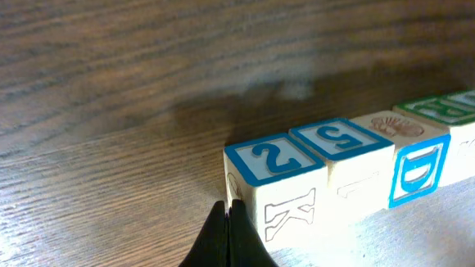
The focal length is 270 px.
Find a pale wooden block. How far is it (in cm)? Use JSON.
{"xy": [458, 111], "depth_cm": 11.9}
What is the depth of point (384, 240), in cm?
17.3
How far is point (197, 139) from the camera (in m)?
0.104
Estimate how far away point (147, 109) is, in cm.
9.4
